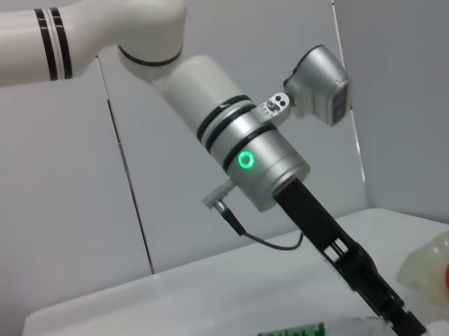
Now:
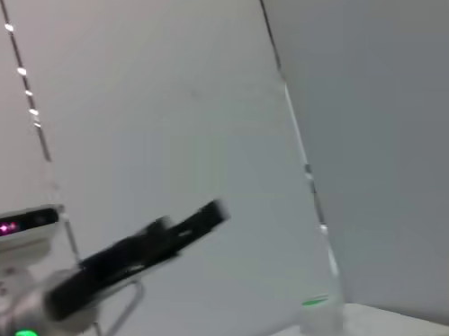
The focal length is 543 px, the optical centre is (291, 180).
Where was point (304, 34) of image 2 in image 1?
out of view
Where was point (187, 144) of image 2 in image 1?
[227, 35]
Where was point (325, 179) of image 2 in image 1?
[362, 83]
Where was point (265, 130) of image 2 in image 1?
[306, 28]
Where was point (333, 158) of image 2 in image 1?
[373, 61]
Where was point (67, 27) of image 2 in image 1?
out of view
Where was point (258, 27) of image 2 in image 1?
out of view
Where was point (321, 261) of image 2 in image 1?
[350, 165]
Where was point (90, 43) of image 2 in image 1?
out of view
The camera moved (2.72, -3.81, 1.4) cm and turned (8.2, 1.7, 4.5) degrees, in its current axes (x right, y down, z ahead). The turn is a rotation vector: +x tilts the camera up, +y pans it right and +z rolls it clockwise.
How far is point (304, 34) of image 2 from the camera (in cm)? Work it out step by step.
In image 1: out of view, so can't triangulate
Estimated depth ≈ 89.9 cm
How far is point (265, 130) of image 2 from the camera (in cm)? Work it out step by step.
In image 1: (306, 28)
Lens distortion: small
Without the rotation = (306, 28) rotated by (-8.2, -1.7, -4.5) degrees = (281, 109)
Parallax in y = 109 - 130 = -21 px
Pixels from centre = 109 - 180 = -71 px
Depth = (focal length * move down - pixels from centre * move ahead) / parallax = (543 * (-3.81) - (-71) * 1.4) / (-21) = (-2068.83 - (-99.4)) / (-21) = -1969.43 / (-21) = 93.8 cm
